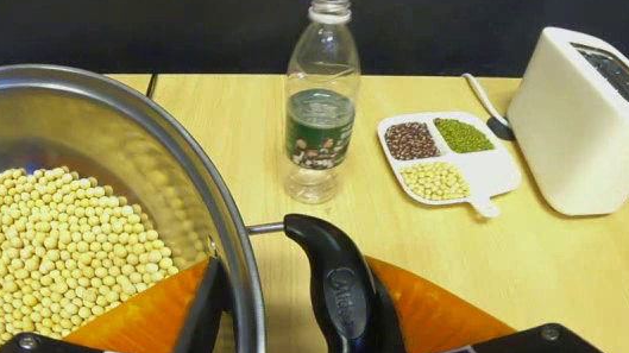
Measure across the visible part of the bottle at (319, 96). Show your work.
Real span ≈ 5.0 cm
Opposite edges: (284, 91), (355, 102)
Span in pixels = sqrt((355 - 284)^2 + (102 - 91)^2) = 72 px
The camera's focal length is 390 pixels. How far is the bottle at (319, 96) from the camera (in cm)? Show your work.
Distance from the camera = focal length * real span / span in pixels = 390 * 5.0 / 72 = 27.1 cm
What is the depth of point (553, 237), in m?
0.277
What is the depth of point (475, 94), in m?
0.480
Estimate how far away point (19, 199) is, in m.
0.187
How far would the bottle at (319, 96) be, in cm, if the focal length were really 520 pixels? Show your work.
Distance from the camera = focal length * real span / span in pixels = 520 * 5.0 / 72 = 36.1 cm
